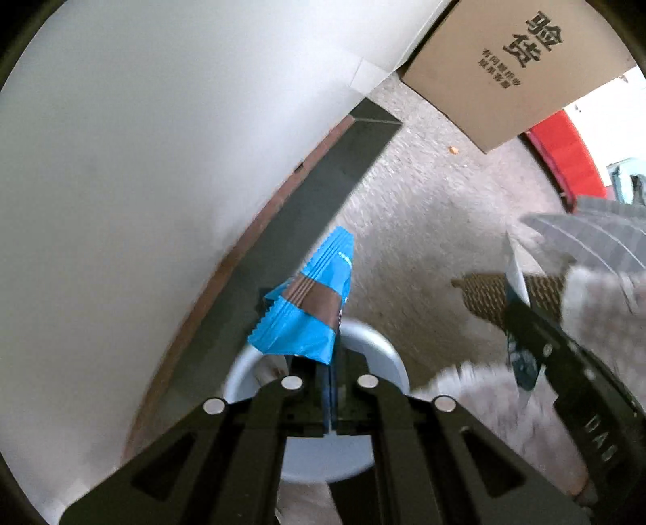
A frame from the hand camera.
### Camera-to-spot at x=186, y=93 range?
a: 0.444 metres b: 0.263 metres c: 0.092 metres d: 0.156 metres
c

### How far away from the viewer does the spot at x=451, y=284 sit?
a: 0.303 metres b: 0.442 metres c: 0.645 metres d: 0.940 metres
c

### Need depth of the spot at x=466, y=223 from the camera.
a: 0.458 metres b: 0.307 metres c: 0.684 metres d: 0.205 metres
c

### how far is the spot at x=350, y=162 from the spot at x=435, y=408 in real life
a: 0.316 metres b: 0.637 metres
b

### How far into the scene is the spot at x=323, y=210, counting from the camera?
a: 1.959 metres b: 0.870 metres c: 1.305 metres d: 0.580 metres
d

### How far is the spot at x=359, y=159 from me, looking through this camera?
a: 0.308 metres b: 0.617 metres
b

